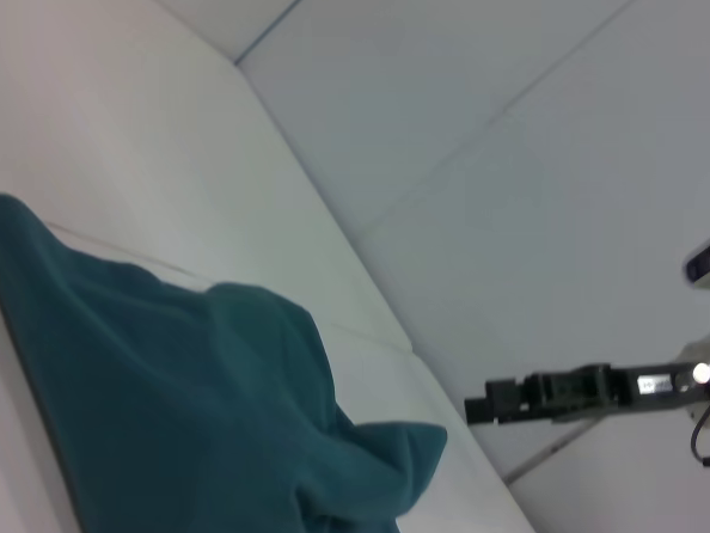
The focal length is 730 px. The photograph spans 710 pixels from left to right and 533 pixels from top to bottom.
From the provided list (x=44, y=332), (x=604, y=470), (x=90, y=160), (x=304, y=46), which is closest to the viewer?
(x=44, y=332)

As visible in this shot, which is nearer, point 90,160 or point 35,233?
point 35,233

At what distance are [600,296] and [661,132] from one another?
209 millimetres

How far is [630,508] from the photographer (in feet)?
2.662

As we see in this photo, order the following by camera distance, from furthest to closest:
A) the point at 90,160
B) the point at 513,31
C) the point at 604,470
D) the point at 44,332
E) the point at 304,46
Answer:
1. the point at 304,46
2. the point at 513,31
3. the point at 604,470
4. the point at 90,160
5. the point at 44,332

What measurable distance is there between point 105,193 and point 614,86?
0.654 meters

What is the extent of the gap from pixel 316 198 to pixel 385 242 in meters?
0.121

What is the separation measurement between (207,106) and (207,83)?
0.093m

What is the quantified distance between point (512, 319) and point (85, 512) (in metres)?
0.689

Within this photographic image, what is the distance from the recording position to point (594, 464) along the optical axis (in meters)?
0.839

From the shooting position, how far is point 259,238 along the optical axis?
29.27 inches

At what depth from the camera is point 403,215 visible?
1032 mm

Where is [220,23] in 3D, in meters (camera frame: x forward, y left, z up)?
(1.140, 0.209, 0.379)

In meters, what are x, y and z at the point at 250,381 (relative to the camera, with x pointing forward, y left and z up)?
(0.373, 0.054, -0.059)

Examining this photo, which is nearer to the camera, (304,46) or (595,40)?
(595,40)

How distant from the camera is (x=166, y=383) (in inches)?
13.16

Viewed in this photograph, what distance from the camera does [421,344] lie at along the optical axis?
972 mm

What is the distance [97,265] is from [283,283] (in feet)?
0.978

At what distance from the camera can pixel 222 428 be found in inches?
13.11

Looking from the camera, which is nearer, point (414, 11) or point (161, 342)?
point (161, 342)

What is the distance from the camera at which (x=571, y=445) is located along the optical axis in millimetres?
854

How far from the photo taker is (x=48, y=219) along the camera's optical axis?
0.451m

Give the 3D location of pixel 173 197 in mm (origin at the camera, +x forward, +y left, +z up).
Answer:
(632, 157, 60)
